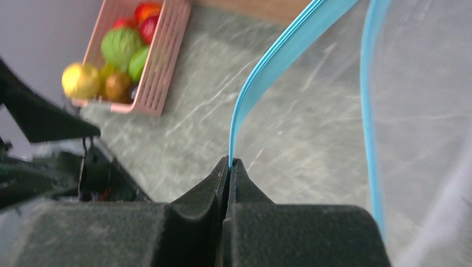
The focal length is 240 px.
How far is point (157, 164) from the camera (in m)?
0.503
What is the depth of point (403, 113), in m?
0.339
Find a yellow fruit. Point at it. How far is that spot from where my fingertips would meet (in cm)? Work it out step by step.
Where the fingertips would meet: pixel (231, 162), depth: about 14.9 cm
Yellow fruit: pixel (80, 74), depth: about 47.9 cm
Ahead = object depth - fingertip depth = 47.9 - 14.9 = 33.0 cm
Right of the fingertips: about -31.3 cm
Down from the fingertips: about -13.4 cm
Total distance = sqrt(ahead^2 + right^2 + down^2) = sqrt(33.0^2 + (-31.3)^2 + (-13.4)^2) = 47.4 cm
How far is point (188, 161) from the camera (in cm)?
47.1
